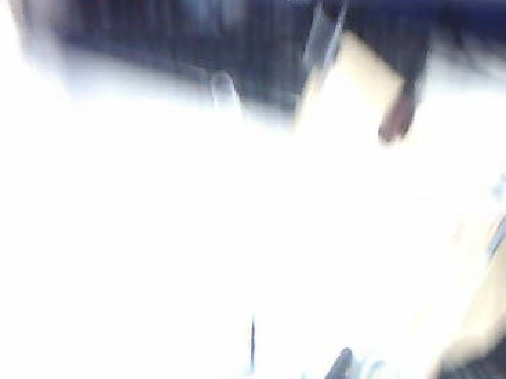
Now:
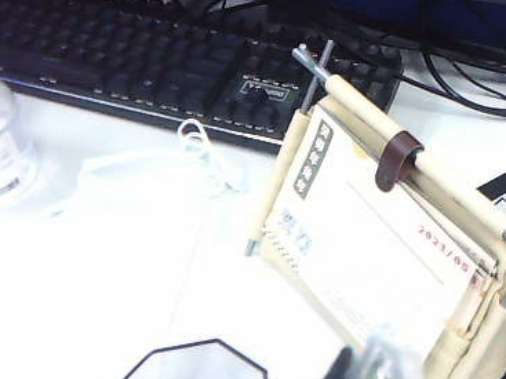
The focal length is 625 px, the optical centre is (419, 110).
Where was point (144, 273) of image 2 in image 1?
[169, 217]
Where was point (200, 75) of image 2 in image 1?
[237, 41]
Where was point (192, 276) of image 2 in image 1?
[212, 222]
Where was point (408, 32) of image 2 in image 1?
[443, 11]
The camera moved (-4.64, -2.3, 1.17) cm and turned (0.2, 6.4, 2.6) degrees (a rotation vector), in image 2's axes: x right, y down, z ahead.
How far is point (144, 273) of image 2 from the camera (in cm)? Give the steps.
Match in image 1: (169, 217)
Lens distortion: small
Without the rotation = (169, 217) rotated by (-0.2, -6.4, -2.6) degrees = (89, 238)
Disparity in x = 89 − 144 = -55 px
Pixels from centre = 89 − 419 = -330 px
Depth = (focal length × move right − pixels from centre × move ahead) / disparity = (625 × (-4.64) − (-330) × 1.17) / (-55) = (-2900 − (-386.1)) / (-55) = -2513.9 / (-55) = 45.7 cm
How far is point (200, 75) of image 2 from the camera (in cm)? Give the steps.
Match in image 1: (237, 41)
Lens distortion: small
Without the rotation = (237, 41) rotated by (-0.2, -6.4, -2.6) degrees = (155, 51)
Disparity in x = 155 − 200 = -45 px
Pixels from centre = 155 − 419 = -264 px
Depth = (focal length × move right − pixels from centre × move ahead) / disparity = (625 × (-4.64) − (-264) × 1.17) / (-45) = (-2900 − (-308.88)) / (-45) = -2591.12 / (-45) = 57.6 cm
